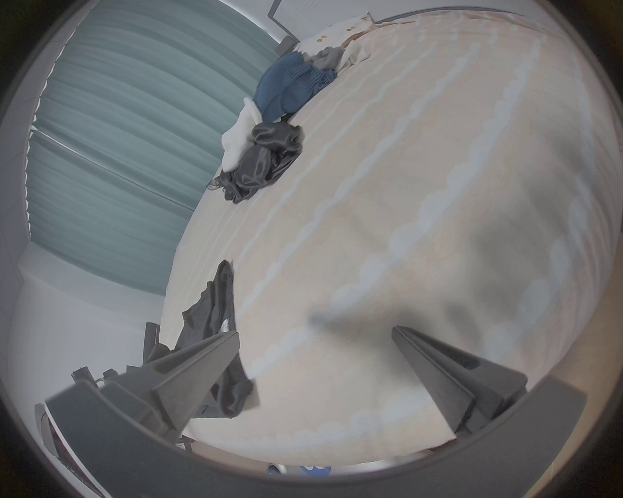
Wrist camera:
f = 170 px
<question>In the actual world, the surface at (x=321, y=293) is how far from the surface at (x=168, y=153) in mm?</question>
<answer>about 1791 mm</answer>
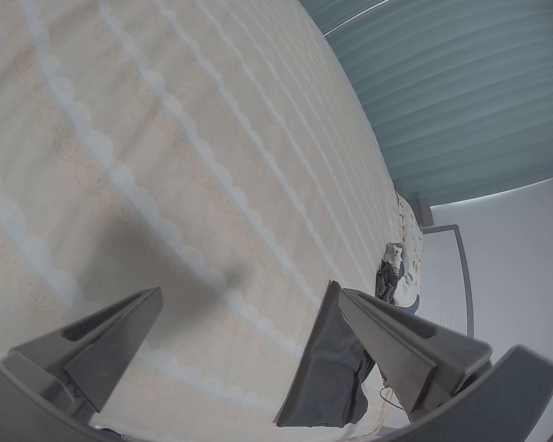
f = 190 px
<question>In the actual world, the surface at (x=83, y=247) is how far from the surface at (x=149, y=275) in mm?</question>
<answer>about 48 mm</answer>
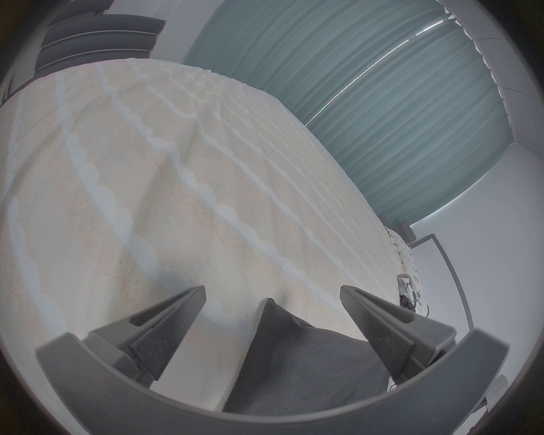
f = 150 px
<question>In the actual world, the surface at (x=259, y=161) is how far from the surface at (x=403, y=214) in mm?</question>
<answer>about 2011 mm</answer>
